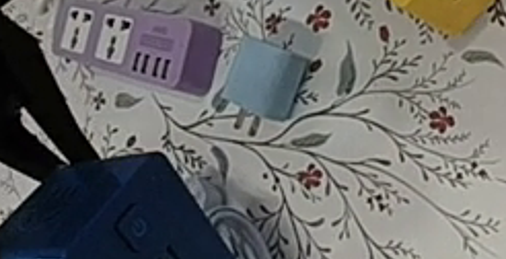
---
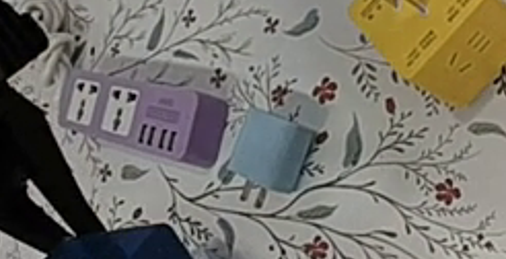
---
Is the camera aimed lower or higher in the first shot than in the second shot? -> lower
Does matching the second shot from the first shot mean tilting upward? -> yes
